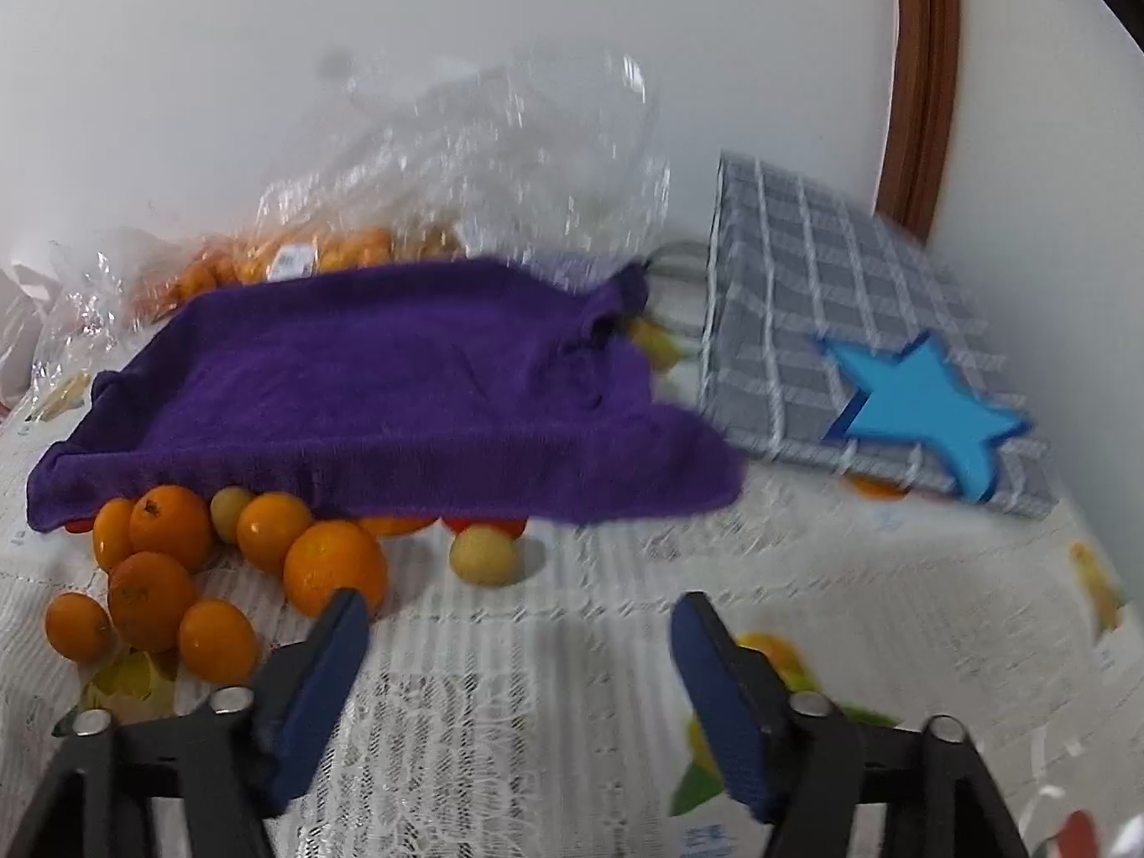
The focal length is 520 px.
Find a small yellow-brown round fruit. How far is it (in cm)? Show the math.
Location: (483, 557)
Edges: (449, 555), (518, 555)
Size in the image = 518 - 449 = 69 px
Physical size: about 2.6 cm
Depth = focal length * physical size / size in the image = 520 * 2.6 / 69 = 19.6 cm
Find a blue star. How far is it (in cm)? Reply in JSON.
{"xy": [911, 398], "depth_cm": 23.7}
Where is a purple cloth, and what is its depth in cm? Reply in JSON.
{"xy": [459, 387], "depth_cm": 28.5}
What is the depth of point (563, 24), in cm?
35.7
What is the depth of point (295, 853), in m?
0.118
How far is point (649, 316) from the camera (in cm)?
35.3
